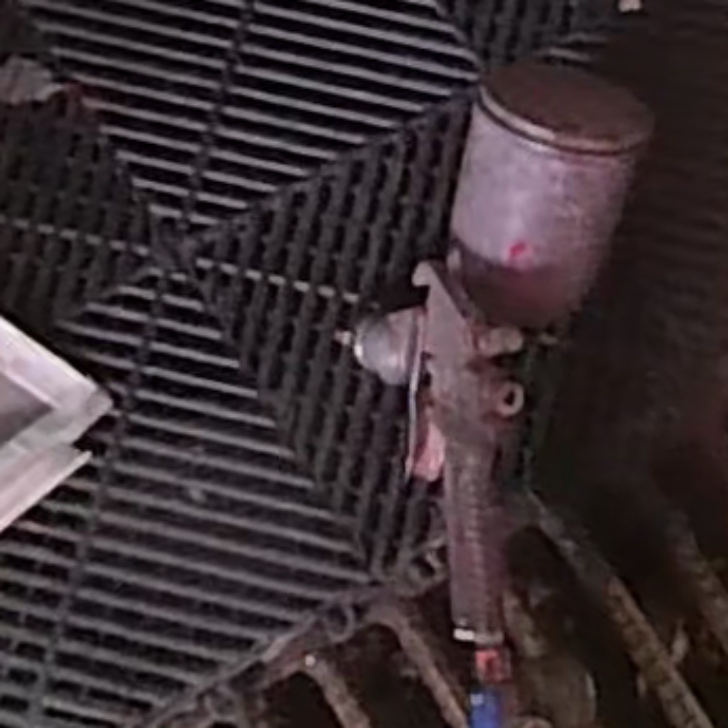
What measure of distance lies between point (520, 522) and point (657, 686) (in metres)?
0.105

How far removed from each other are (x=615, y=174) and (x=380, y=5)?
0.722 feet

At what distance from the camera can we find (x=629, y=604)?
0.700 m

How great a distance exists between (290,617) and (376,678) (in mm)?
170

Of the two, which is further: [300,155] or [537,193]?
[300,155]

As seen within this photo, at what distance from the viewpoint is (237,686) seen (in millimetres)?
683

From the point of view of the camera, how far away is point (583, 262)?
0.649m

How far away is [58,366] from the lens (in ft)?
2.351

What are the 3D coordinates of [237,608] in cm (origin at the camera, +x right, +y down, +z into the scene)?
(-6.2, 12.0, 68.9)

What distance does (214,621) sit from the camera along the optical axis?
2.256 ft

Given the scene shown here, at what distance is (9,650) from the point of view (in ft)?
2.238

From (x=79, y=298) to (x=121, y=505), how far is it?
0.111 meters

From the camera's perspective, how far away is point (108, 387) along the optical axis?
71.6 cm

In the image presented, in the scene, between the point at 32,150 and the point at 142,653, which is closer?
the point at 142,653

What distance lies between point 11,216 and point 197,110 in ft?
0.376

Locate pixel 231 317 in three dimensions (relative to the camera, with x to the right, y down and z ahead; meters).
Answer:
(-0.069, -0.024, 0.729)

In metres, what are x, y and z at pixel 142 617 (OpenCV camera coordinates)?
(-0.108, 0.124, 0.690)

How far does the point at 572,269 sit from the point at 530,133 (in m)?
0.072

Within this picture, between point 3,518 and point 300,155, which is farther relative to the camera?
point 300,155

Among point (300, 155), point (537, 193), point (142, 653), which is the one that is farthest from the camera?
point (300, 155)

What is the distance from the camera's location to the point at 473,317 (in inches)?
24.35

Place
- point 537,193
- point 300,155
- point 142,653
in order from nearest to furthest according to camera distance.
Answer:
point 537,193 → point 142,653 → point 300,155

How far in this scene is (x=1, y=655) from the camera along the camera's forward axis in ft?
2.235
